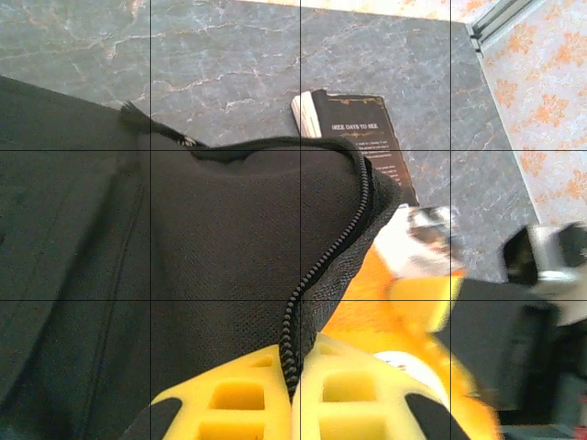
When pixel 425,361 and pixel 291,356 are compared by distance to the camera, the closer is pixel 291,356.
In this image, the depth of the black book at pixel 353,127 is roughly 47.5 cm.
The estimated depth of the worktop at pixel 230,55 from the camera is 44.9 cm.
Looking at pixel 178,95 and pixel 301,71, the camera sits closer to pixel 178,95.
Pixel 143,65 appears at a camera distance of 40.4 cm.
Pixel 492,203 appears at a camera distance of 55.1 cm.
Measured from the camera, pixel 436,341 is 17.5 cm away.
